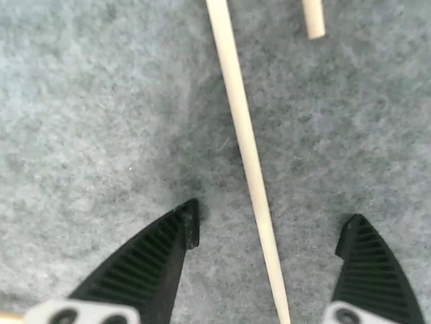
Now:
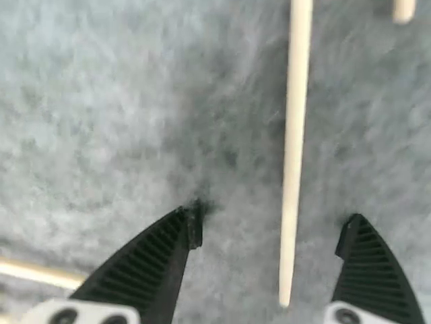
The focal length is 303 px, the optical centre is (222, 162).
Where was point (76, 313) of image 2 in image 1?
on the gripper
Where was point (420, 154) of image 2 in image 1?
[376, 156]
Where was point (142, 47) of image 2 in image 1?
[98, 105]
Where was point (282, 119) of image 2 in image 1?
[234, 144]
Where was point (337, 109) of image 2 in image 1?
[282, 127]
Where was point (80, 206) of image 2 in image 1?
[72, 255]
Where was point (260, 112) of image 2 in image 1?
[212, 142]
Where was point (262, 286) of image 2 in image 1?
[258, 309]
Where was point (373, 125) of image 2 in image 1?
[320, 136]
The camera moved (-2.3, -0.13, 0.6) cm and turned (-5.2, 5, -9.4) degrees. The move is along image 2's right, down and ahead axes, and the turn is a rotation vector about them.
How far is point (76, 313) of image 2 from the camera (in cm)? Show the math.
In image 1: it moves with the camera, so can't triangulate
Depth by eye ≈ 7.0 cm
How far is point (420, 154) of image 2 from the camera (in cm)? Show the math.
In image 1: (376, 156)
Lens distortion: small
Without the rotation = (376, 156) rotated by (5.2, -5, 9.4) degrees = (346, 152)
Disparity in x = 346 - 420 = -74 px
Pixels from centre = 346 - 222 = 124 px
Depth = (focal length · move right - pixels from centre · move ahead) / disparity = (303 · (-2.3) - 124 · 0.6) / (-74) = (-696.9 - 74.4) / (-74) = -771.3 / (-74) = 10.4 cm
